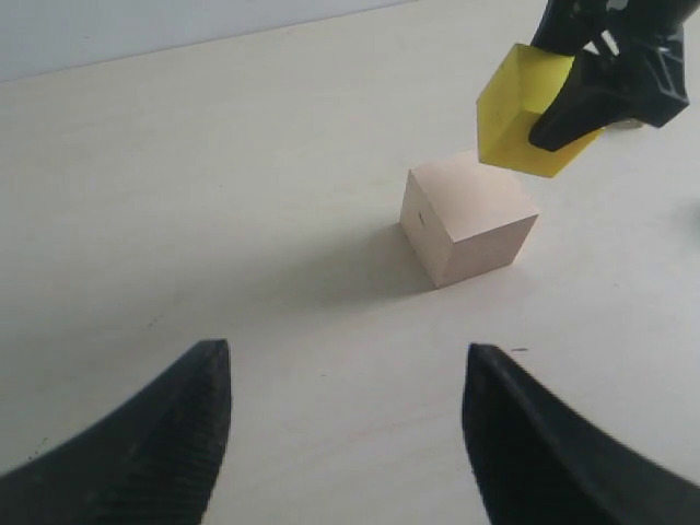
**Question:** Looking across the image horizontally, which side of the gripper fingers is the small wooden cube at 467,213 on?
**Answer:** right

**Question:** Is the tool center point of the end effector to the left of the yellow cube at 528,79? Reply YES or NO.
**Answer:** YES

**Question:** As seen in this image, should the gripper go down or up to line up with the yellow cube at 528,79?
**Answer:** up

